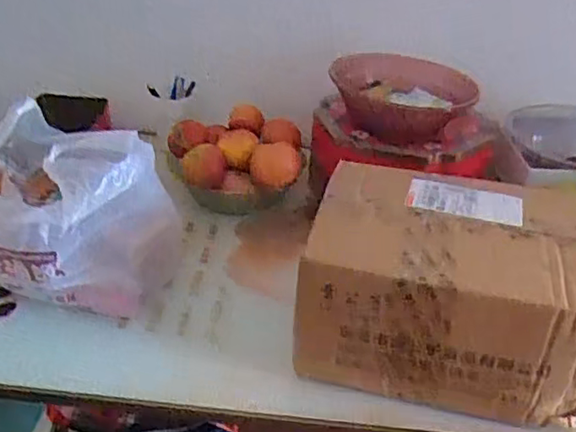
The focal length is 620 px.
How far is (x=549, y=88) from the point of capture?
3.574ft

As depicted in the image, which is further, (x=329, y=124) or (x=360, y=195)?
(x=329, y=124)

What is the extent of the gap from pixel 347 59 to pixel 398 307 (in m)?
0.588

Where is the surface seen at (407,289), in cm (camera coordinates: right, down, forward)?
(11.7, 7.2, 60.9)

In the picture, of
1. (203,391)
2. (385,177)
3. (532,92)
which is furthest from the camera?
(532,92)

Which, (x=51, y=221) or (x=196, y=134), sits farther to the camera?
(x=196, y=134)

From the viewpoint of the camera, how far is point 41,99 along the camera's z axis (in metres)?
1.219

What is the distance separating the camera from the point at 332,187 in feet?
2.418

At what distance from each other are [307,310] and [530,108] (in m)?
0.696

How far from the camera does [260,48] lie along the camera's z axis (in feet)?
3.654

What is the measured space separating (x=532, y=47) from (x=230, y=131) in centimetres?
51.0

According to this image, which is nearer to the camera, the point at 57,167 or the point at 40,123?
the point at 57,167

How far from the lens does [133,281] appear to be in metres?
0.779

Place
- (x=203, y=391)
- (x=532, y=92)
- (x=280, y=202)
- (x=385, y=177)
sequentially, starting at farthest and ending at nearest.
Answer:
1. (x=532, y=92)
2. (x=280, y=202)
3. (x=385, y=177)
4. (x=203, y=391)

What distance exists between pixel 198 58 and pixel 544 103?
63.2cm

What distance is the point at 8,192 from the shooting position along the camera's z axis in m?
0.801

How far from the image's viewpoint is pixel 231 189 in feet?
3.165

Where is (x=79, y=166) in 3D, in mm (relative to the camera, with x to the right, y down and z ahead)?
(-240, -57, 704)

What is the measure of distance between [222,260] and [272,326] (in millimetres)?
145

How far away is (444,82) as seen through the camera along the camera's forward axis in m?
1.168

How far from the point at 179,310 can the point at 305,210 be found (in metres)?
0.284

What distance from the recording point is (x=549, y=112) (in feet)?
3.745

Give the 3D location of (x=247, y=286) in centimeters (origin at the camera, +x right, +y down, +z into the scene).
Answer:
(-5.7, 9.9, 86.3)
